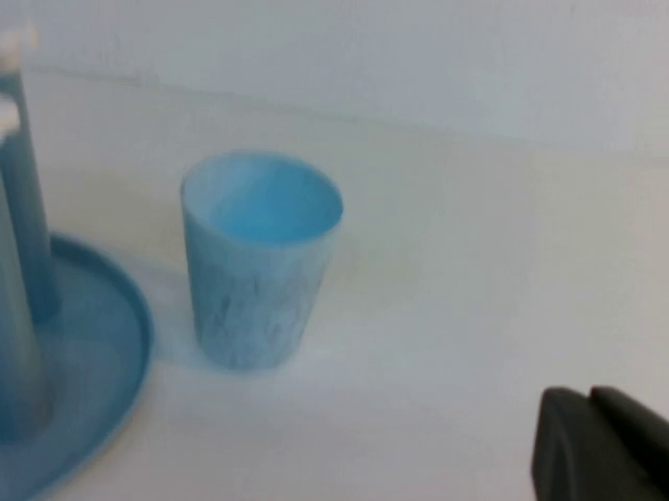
Q1. Determine whether the light blue cup at pixel (261, 256) is narrower than 4 centimetres. Answer yes or no.
A1. No.

Q2. If I'm looking through this camera, how far away is the light blue cup at pixel (261, 256)?
A2. 27 centimetres.

Q3. Can you estimate how long the light blue cup at pixel (261, 256) is?
A3. 11 centimetres.

